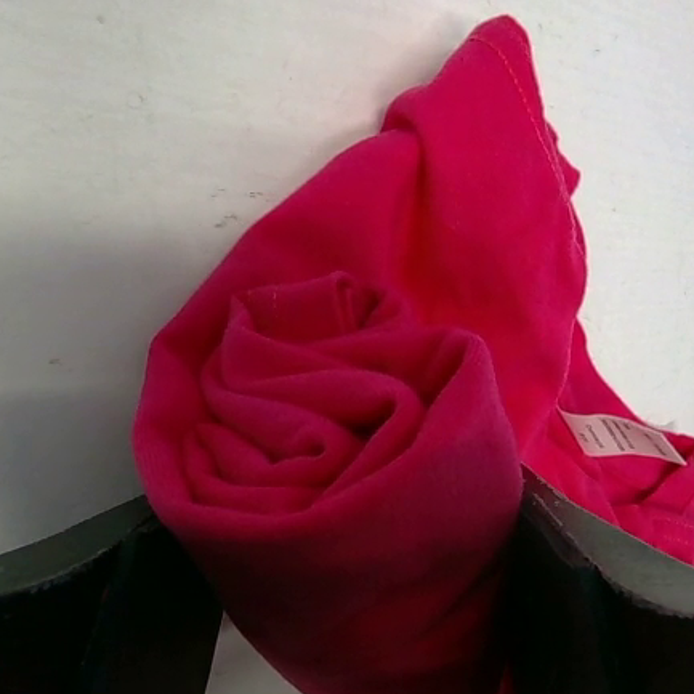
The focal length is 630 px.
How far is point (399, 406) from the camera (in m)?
0.108
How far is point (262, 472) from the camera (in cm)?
10.6
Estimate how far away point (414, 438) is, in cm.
10.5
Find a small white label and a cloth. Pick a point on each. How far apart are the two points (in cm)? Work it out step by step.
Small white label: pixel (603, 436), depth ≈ 23.2 cm
Cloth: pixel (350, 393), depth ≈ 11.2 cm
Gap in the image plane ≈ 8.8 cm
Depth gap = 23.2 − 11.2 = 12.0 cm
Straight-line distance = √(gap in the image plane² + depth gap²) = √(8.8² + 12.0²) = 14.9 cm
